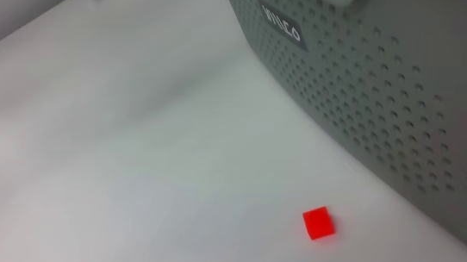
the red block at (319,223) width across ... 1.8 centimeters
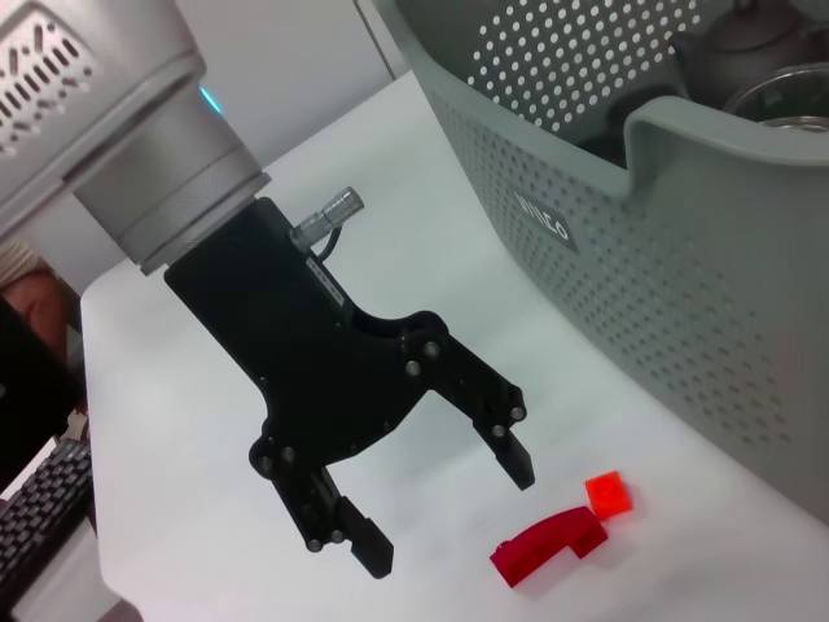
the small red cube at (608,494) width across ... 1.7 centimeters
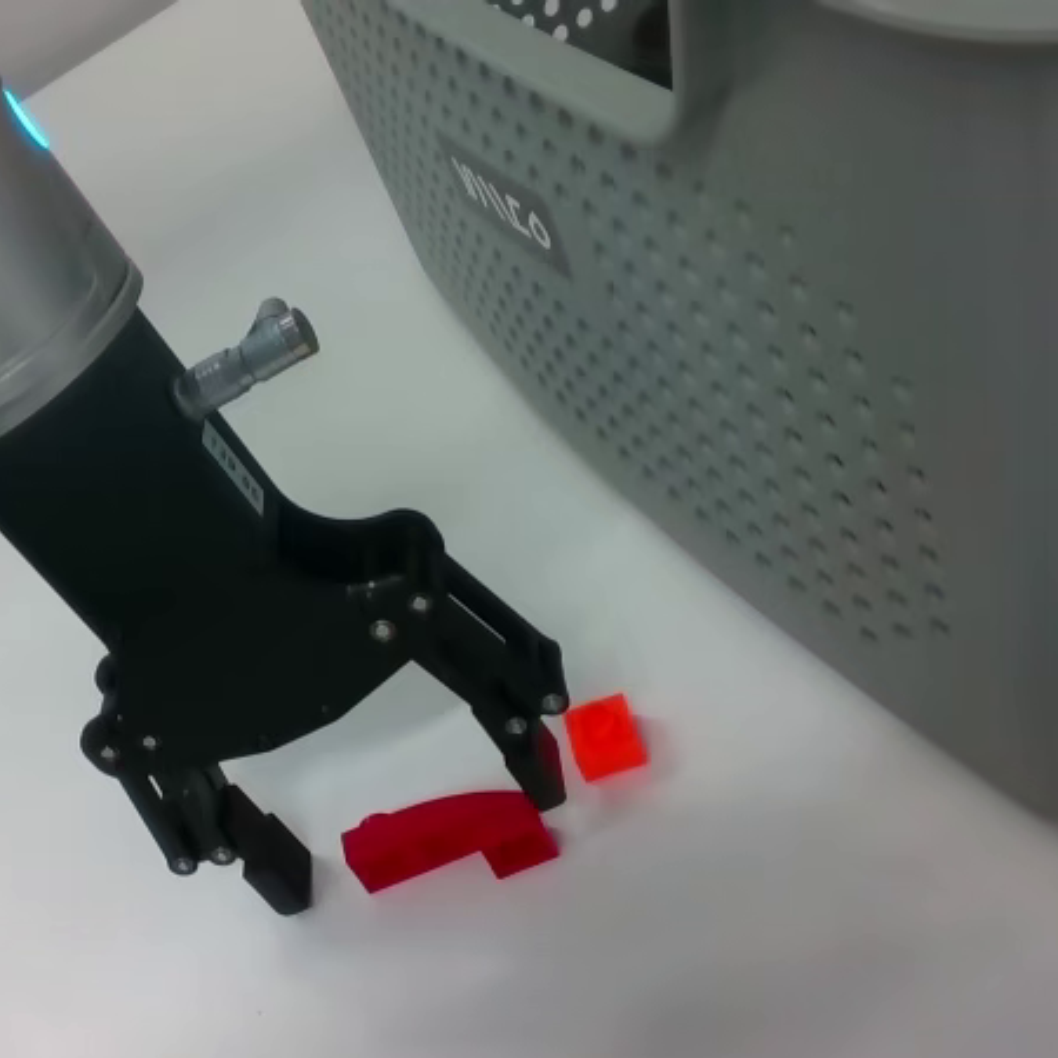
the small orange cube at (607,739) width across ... 1.6 centimeters
